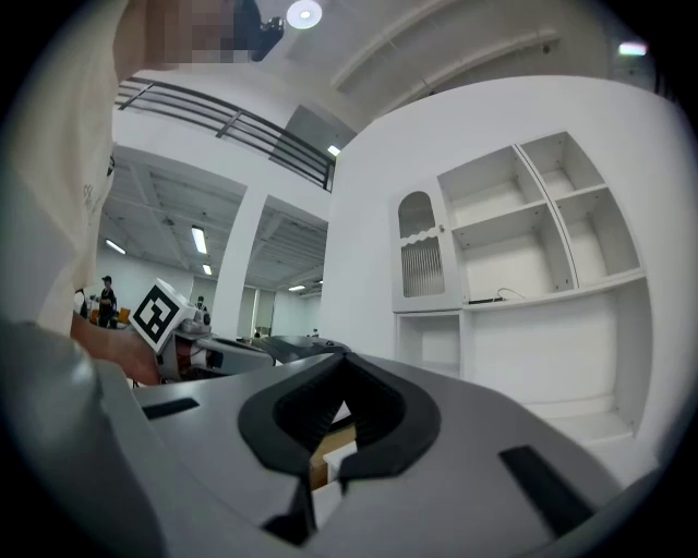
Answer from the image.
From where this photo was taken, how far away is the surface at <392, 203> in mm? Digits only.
889

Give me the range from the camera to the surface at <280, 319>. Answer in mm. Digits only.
5106

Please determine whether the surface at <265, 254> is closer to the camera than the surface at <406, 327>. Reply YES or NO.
NO

